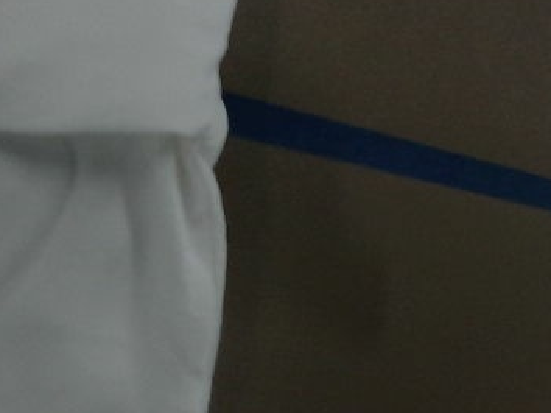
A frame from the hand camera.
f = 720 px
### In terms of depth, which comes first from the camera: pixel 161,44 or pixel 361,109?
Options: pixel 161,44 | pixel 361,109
pixel 161,44

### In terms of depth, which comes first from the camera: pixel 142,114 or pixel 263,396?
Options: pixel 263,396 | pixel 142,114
pixel 142,114

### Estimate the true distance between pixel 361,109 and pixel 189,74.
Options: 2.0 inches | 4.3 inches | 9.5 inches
2.0 inches

